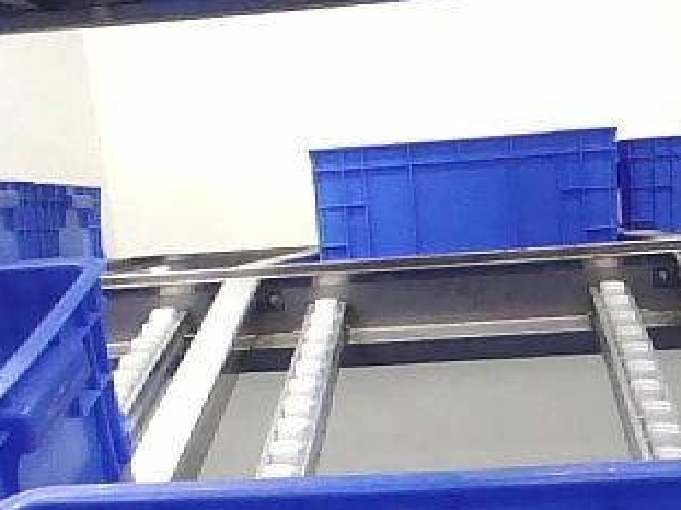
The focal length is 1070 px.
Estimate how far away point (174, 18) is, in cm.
193.7
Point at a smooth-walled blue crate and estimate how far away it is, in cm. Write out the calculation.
Location: (515, 191)
Edges: (315, 206), (614, 183)
Size in pixels = sqrt((614 - 315)**2 + (206 - 183)**2) = 300 px
Actual size ~ 39.3 cm
Distance = focal length * actual size / size in pixels = 1070 * 39.3 / 300 = 140.2 cm
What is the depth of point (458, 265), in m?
1.096
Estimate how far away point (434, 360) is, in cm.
110.0
